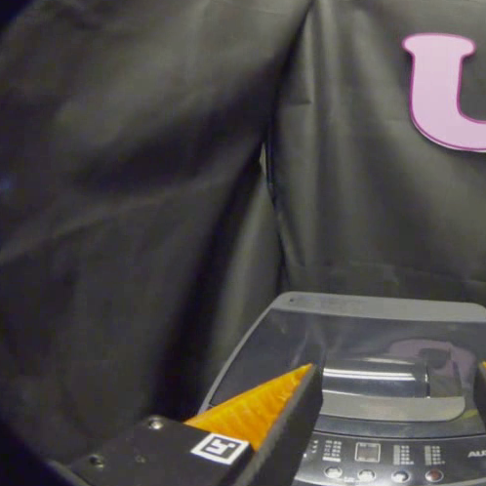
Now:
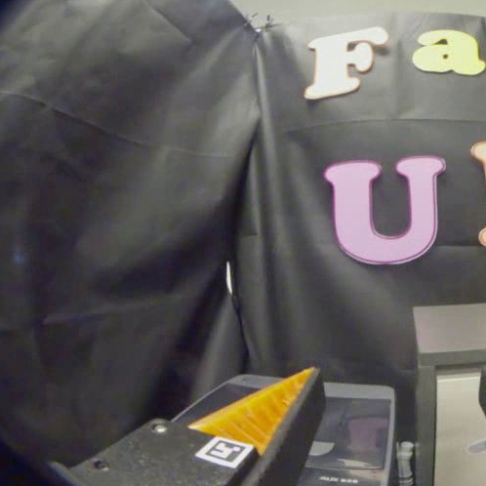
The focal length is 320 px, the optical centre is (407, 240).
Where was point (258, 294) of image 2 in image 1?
[305, 178]
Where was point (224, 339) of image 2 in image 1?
[257, 243]
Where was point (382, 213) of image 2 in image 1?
[470, 94]
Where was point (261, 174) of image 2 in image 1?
[317, 38]
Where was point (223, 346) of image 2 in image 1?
[255, 253]
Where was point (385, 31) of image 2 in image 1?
out of view
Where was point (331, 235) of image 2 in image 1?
[404, 111]
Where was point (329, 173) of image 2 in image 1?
[409, 42]
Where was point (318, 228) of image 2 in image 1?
[387, 102]
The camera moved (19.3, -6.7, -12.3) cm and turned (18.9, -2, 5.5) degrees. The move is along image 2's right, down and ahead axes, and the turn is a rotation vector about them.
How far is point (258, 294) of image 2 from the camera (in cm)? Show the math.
Match in image 1: (305, 178)
Lens distortion: too large to triangulate
Depth: about 74.1 cm
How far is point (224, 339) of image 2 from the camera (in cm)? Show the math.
Match in image 1: (257, 243)
Lens distortion: too large to triangulate
Depth: about 66.3 cm
